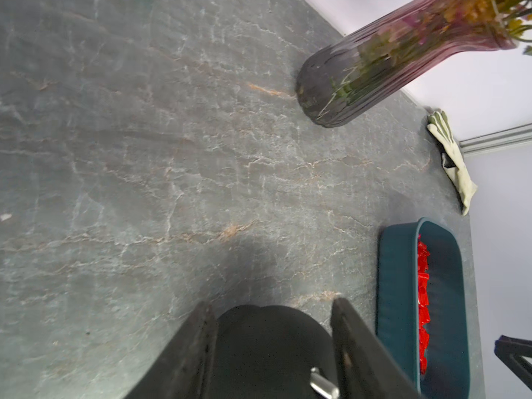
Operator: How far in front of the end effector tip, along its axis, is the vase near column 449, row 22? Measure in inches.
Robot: 7.6 in
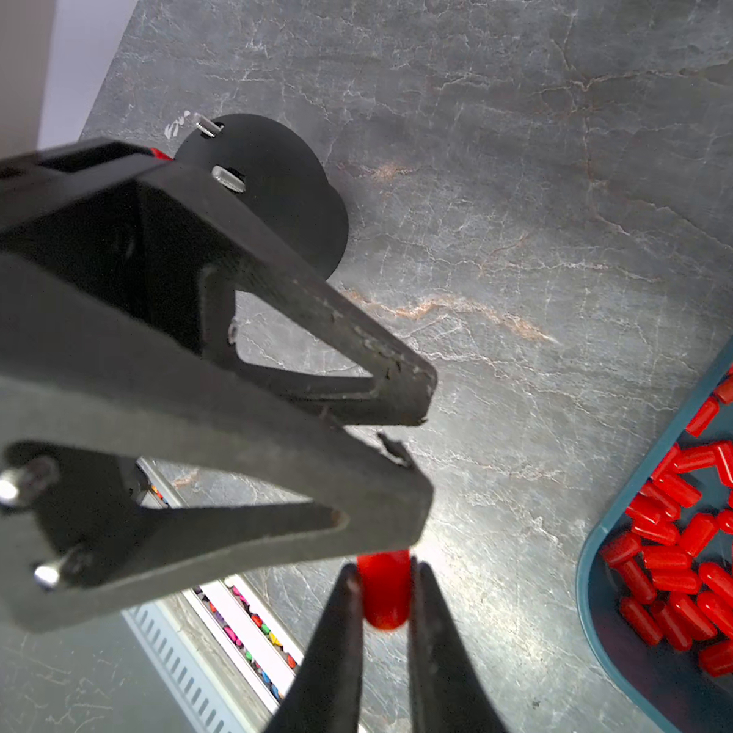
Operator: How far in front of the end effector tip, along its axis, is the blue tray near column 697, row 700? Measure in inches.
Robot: 2.2 in
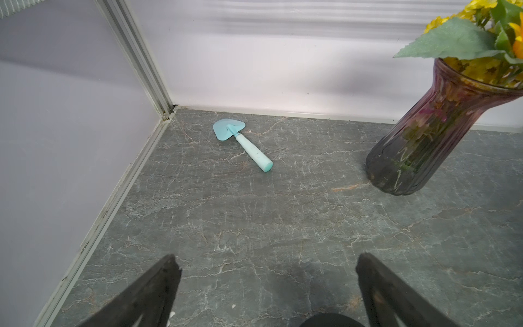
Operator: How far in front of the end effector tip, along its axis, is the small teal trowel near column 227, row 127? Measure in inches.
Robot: 13.9 in
